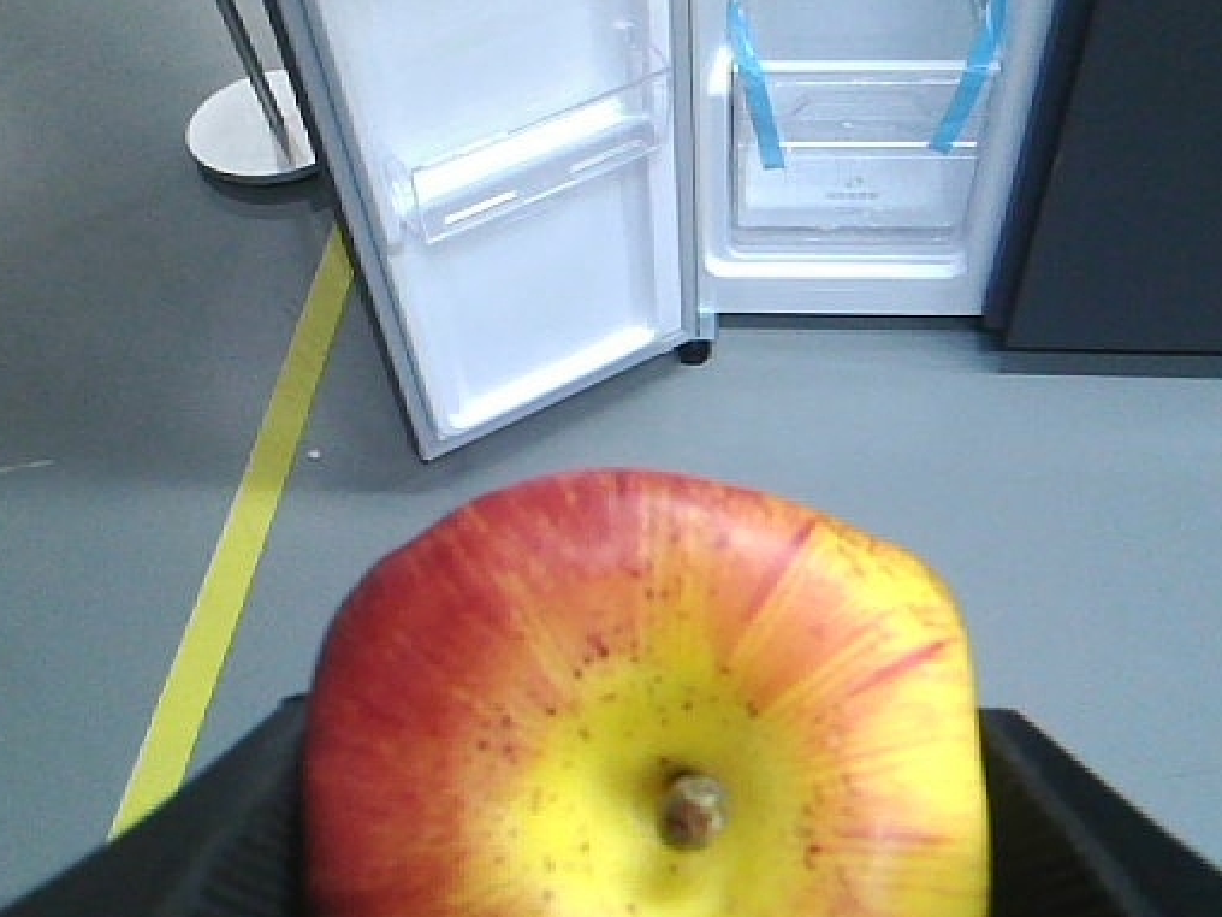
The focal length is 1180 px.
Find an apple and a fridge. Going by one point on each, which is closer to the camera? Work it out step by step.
Apple: at (648, 807), depth ≈ 10.4 cm
Fridge: at (590, 155), depth ≈ 116.6 cm
Depths: 10.4 < 116.6
Answer: apple
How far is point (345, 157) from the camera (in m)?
1.048
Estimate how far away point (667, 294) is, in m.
1.415
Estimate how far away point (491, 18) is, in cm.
103.5
